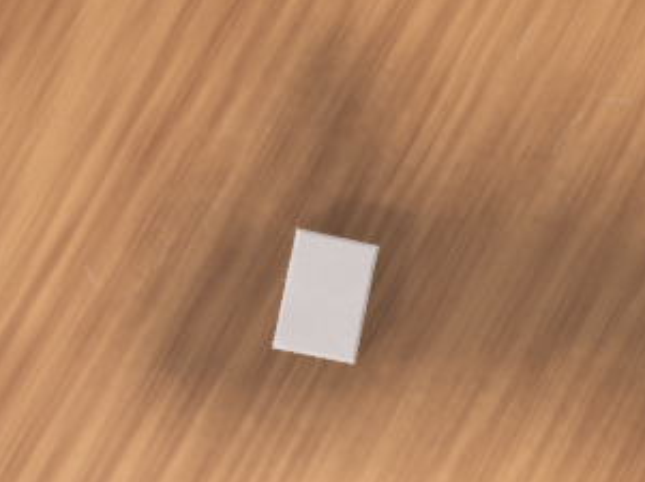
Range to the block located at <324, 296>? 230mm.
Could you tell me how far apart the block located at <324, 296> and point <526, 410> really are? 84mm.
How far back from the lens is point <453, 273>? 246mm.
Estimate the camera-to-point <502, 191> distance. 250mm.
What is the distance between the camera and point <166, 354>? 240mm.
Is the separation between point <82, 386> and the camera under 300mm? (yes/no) Yes.
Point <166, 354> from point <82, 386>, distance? 29mm.
